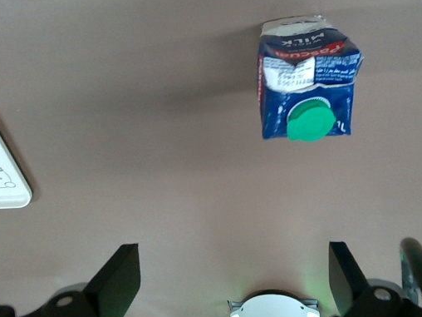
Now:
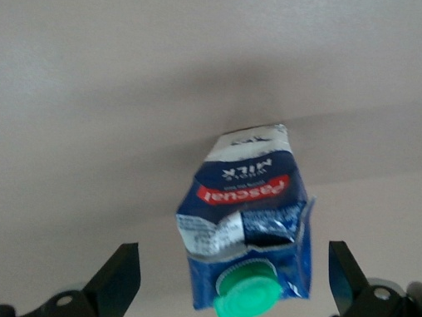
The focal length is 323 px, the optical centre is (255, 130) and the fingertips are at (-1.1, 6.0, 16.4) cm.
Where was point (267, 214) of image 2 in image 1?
[335, 59]
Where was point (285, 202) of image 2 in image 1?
[347, 53]
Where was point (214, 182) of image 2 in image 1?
[278, 47]
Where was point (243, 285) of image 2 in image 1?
[310, 113]
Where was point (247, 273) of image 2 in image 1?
[313, 105]
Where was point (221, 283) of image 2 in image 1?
[293, 111]
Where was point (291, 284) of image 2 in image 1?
[339, 122]
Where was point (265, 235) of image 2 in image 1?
[330, 76]
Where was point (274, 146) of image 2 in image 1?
[322, 25]
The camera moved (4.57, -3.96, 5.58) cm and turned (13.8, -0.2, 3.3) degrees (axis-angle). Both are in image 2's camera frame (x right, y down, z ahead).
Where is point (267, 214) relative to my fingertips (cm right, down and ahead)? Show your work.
Same point in image 1: (335, 59)
Lens distortion: small
Corrected for the turn = (335, 59) rotated by (-13.8, 0.2, -3.3) degrees = (332, 133)
Disparity in y = 133 - 214 = -81 px
Pixels from centre = 133 - 130 = 3 px
Depth = (focal length · move down - pixels from centre · move ahead) / disparity = (323 · (-3.96) - 3 · 5.58) / (-81) = (-1279.08 - 16.74) / (-81) = -1295.82 / (-81) = 16.0 cm
Right of the camera = (x - centre x) · depth / focal length = (267 - 255) · 16.0 / 323 = 0.6 cm
Down from the camera = (y - centre y) · depth / focal length = (214 - 130) · 16.0 / 323 = 4.2 cm
Offset = (right, down, depth) - fingertips = (0.6, 4.2, 16.0) - (-1.1, 6.0, 16.4) = (1.7, -1.8, -0.4) cm
Would closing now pinch that exact spot? no
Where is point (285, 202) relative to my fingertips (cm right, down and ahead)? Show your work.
Same point in image 1: (347, 53)
Lens distortion: small
Corrected for the turn = (347, 53) rotated by (-13.8, 0.2, -3.3) degrees = (343, 127)
Disparity in y = 127 - 202 = -75 px
Pixels from centre = 127 - 130 = -3 px
Depth = (focal length · move down - pixels from centre · move ahead) / disparity = (323 · (-3.96) - (-3) · 5.58) / (-75) = (-1279.08 - (-16.74)) / (-75) = -1262.34 / (-75) = 16.8 cm
Right of the camera = (x - centre x) · depth / focal length = (285 - 255) · 16.8 / 323 = 1.6 cm
Down from the camera = (y - centre y) · depth / focal length = (202 - 130) · 16.8 / 323 = 3.7 cm
Offset = (right, down, depth) - fingertips = (1.6, 3.7, 16.8) - (-1.1, 6.0, 16.4) = (2.7, -2.3, 0.4) cm
Would closing now pinch that exact spot? no
